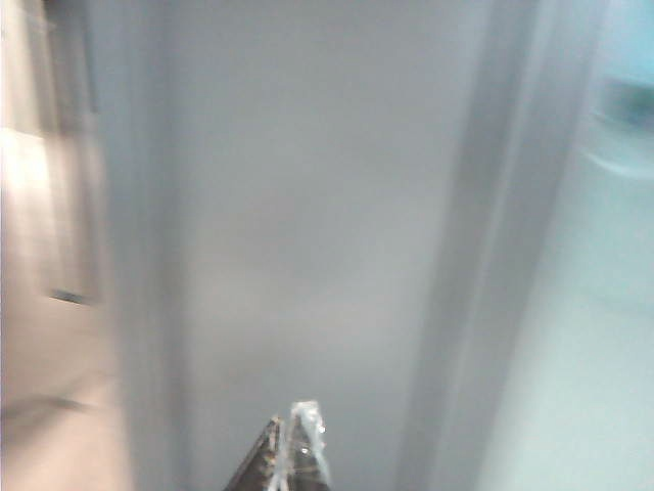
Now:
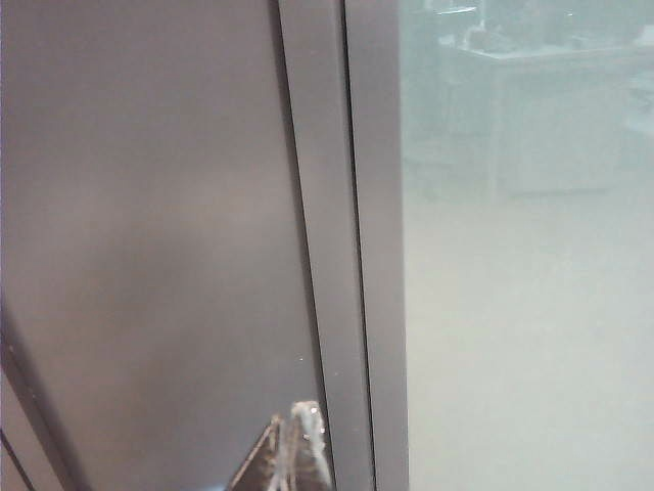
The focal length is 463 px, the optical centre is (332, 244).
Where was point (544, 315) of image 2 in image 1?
out of view
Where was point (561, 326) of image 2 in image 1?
out of view
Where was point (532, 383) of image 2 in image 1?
out of view
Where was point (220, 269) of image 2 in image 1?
out of view
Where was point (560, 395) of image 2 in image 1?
out of view
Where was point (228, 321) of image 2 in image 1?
out of view
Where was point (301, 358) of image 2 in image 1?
out of view
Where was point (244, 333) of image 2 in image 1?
out of view
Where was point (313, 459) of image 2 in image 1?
on the gripper
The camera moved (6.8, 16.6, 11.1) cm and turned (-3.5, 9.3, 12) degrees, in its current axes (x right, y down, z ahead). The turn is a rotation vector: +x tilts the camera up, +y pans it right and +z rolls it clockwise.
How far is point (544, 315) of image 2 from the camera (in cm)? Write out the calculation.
In image 1: out of view, so can't triangulate
Depth by eye ≈ 32.1 cm
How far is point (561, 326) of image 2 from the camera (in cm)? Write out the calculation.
In image 1: out of view, so can't triangulate
Depth by eye ≈ 32.5 cm
